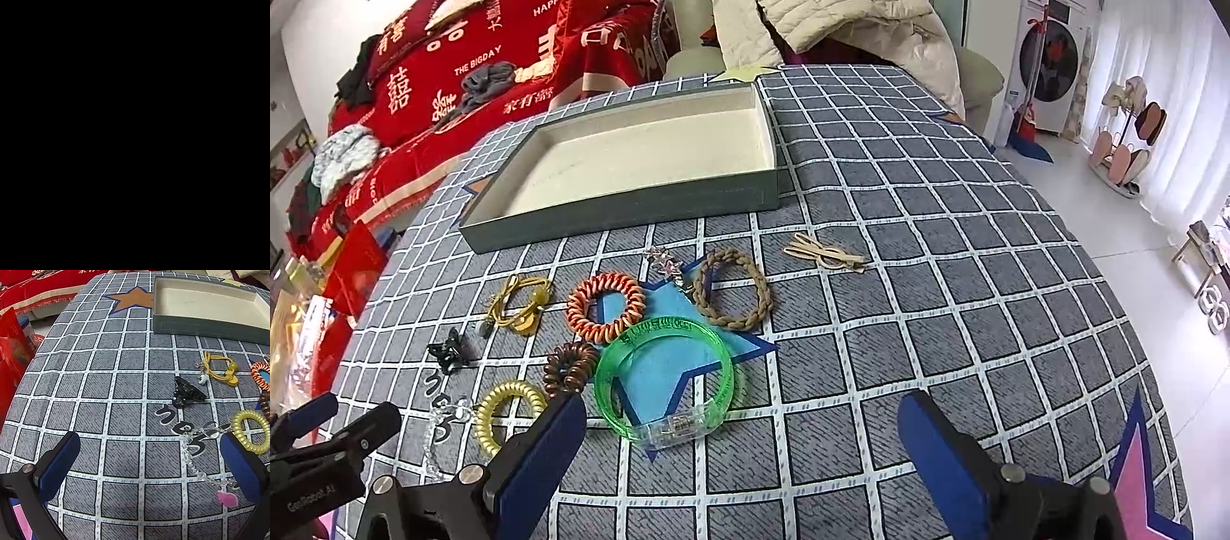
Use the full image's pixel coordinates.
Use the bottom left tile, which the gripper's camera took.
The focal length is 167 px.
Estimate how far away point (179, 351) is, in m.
0.233
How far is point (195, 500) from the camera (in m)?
0.121
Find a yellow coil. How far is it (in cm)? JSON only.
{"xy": [251, 431], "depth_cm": 15.9}
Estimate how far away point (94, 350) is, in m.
0.236
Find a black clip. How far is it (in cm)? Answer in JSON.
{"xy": [187, 392], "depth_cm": 17.3}
